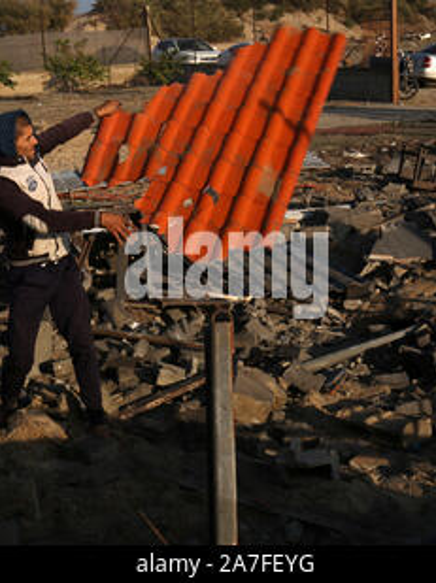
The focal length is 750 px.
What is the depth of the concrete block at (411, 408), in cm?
478.9
